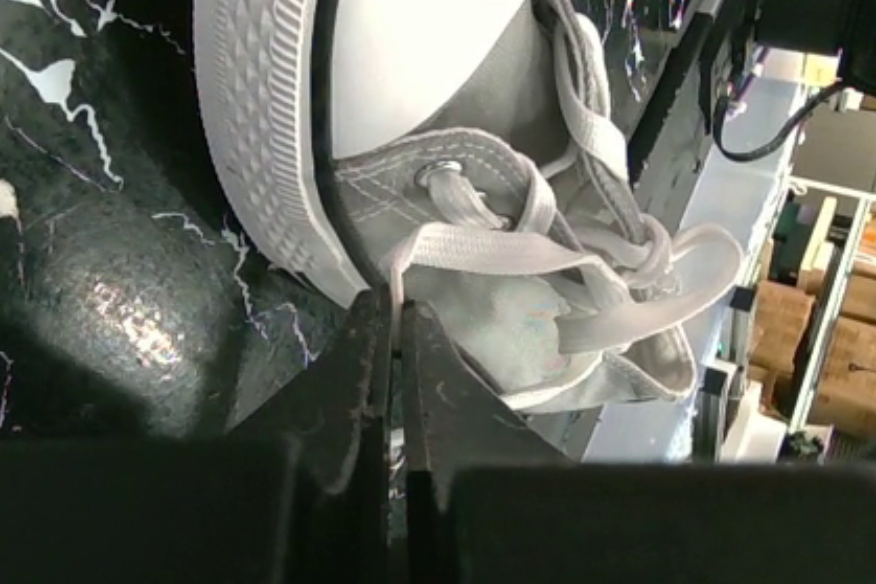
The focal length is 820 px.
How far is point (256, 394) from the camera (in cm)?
20.4
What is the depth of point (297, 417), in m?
0.089
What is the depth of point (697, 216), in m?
0.631
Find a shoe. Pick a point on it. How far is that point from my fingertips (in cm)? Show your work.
Where the fingertips would meet: pixel (402, 316), depth ≈ 14.9 cm
Shoe: pixel (402, 82), depth ≈ 15.0 cm
Ahead = object depth − fingertip depth = 15.0 − 14.9 = 0.1 cm
Right of the fingertips ≈ 0.0 cm
Down from the fingertips ≈ -4.3 cm
Total distance = √(ahead² + right² + down²) = √(0.1² + 0.0² + (-4.3)²) = 4.3 cm
